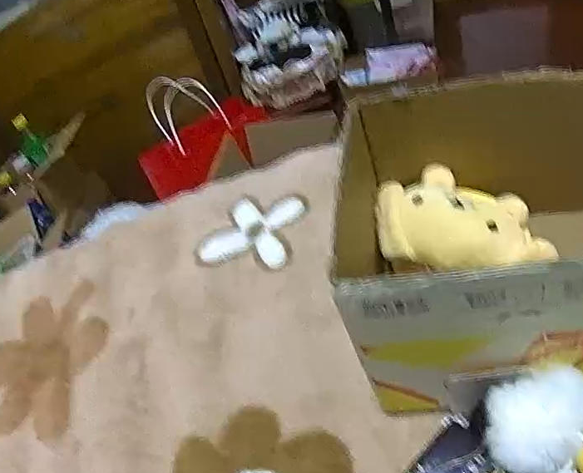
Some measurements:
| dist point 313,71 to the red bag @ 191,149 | 19 in |
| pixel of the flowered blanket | 83,402 |
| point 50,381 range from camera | 15 in |
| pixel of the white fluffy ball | 540,419 |
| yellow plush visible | yes |
